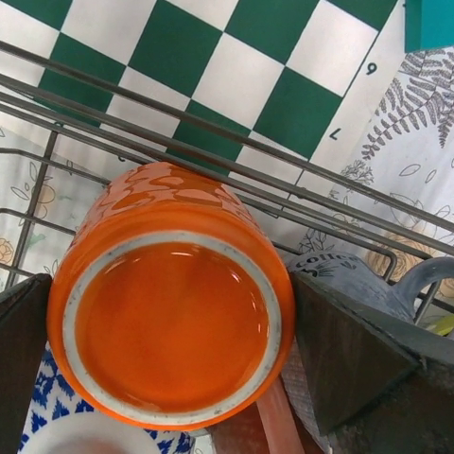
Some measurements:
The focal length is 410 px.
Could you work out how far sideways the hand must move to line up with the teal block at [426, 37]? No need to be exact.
Right by 13 cm
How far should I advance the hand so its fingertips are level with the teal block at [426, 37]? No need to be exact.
Around 12 cm
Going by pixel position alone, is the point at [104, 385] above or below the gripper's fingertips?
Below
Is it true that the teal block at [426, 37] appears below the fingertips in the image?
No
